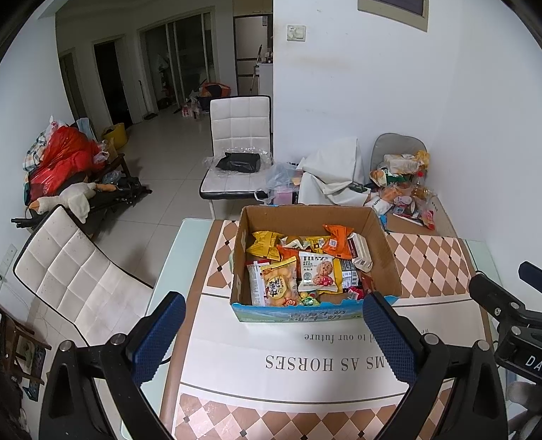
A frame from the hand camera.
Prompt: Estimate the distance from the camera to the crowded box seen at 385,258. Give it in cm. Answer in JSON.
Response: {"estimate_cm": 44.2}

Prompt: Taking depth into account, what's the distance between the crowded box seen at 385,258 and pixel 126,105, in cm? Answer in JSON.
Response: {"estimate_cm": 501.0}

Prompt: For this image, is the camera closer to pixel 115,187 or not, when compared with pixel 159,65? Answer in JSON.
Response: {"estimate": true}

Prompt: How far off is pixel 402,321 from whoever took this picture, in cm? Answer in JSON.
Response: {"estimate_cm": 7.3}

Prompt: How far is pixel 282,408 from where the picture was taken, in cm? Answer in JSON.
Response: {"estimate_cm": 30.3}

Prompt: How far off is pixel 126,105 from whoever took this picture, in cm? Answer in JSON.
Response: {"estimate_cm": 329.8}

Prompt: Depth-wise, which is further back, pixel 382,194 or pixel 239,341? Answer in JSON.
Response: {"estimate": "pixel 382,194"}

